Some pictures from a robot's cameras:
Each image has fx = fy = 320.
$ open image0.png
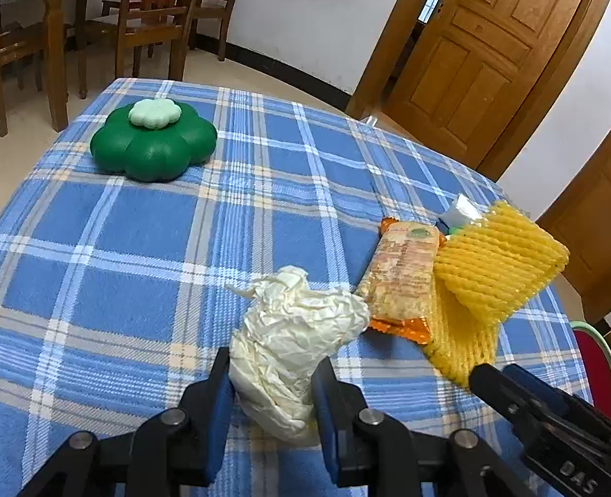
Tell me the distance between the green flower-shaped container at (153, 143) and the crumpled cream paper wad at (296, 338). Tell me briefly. approx 0.163 m
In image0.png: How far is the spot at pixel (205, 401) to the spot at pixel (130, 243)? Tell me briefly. Estimated: 0.119 m.
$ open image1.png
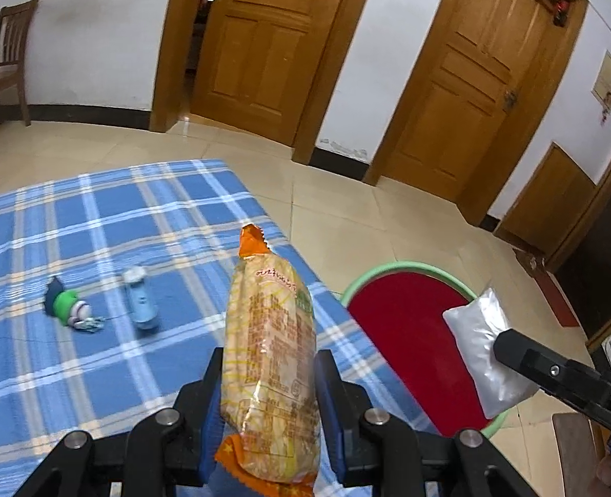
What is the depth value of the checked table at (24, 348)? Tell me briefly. Somewhere near 0.149 m.
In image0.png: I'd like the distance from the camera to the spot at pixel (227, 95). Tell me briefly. Roughly 0.314 m from the viewpoint.
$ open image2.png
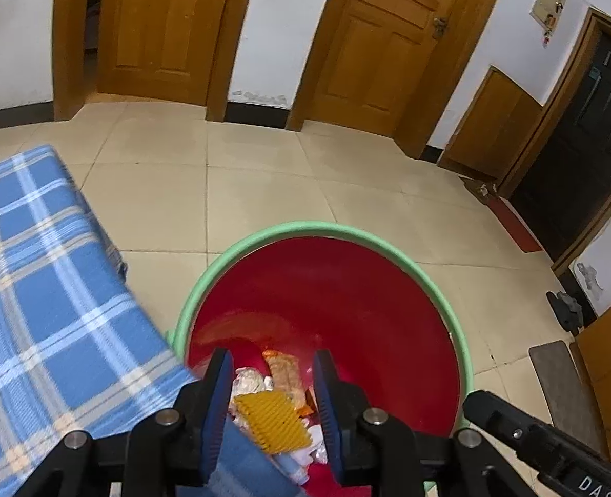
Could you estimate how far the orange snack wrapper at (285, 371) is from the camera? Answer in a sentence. The camera is 0.405 m from the orange snack wrapper at (285, 371).
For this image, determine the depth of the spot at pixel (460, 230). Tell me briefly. Somewhere near 1.565 m.
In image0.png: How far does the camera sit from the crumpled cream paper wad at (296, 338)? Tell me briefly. Approximately 0.099 m.
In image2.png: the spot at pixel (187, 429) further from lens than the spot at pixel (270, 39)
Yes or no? no
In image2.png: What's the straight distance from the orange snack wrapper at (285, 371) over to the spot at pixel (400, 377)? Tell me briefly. About 0.164 m apart.
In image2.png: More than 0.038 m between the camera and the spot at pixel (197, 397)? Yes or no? yes
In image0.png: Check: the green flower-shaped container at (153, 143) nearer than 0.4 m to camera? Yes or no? yes
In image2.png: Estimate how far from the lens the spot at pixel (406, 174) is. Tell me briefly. 1.816 m from the camera.
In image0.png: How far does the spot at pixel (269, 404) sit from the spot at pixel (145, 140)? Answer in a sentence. That's roughly 0.180 m.
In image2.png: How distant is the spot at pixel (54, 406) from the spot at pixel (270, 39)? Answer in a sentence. It comes to 1.653 m.
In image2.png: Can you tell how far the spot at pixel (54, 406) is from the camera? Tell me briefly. Estimated at 0.107 m.
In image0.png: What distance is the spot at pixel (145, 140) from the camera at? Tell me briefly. 0.182 m, roughly.
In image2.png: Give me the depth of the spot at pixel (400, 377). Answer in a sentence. I'd estimate 0.310 m.
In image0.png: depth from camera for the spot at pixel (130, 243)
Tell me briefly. Estimated at 0.159 m.
